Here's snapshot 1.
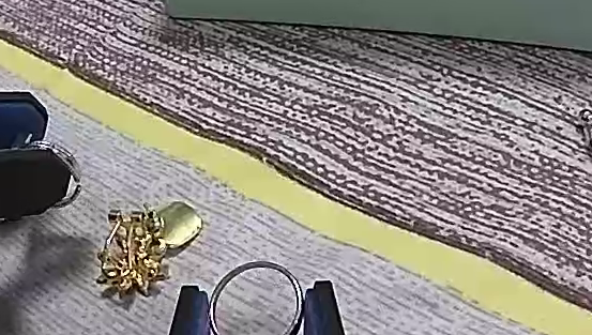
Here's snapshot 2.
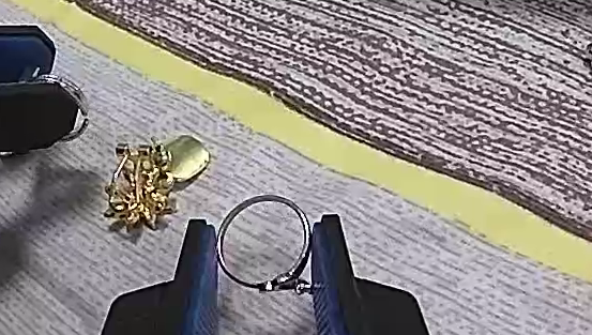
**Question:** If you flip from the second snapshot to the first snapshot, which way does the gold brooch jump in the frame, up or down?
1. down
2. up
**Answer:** 1. down

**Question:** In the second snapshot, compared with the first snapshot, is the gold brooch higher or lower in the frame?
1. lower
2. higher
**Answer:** 2. higher

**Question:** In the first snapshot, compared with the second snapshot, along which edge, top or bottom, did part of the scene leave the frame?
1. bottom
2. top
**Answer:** 1. bottom

